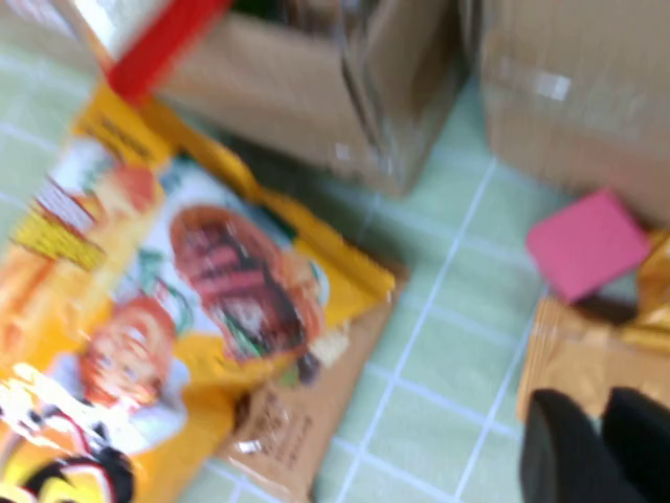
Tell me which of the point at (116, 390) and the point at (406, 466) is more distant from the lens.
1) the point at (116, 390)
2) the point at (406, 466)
2)
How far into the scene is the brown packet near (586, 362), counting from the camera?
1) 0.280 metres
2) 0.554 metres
1)
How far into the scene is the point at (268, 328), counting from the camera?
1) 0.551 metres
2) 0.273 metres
2)
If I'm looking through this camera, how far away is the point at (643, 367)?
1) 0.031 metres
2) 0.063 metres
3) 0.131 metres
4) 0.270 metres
4)
